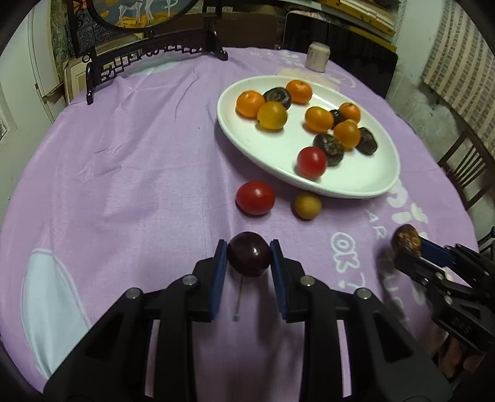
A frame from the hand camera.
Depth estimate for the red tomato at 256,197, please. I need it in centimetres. 15.3 cm
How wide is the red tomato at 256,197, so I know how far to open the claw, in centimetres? 3.3 cm
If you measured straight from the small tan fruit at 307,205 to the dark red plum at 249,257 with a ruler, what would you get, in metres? 0.077 m
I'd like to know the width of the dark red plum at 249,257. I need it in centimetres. 2.6 cm
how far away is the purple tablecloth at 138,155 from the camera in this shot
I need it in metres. 0.190 m
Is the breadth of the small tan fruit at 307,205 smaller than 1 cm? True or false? false
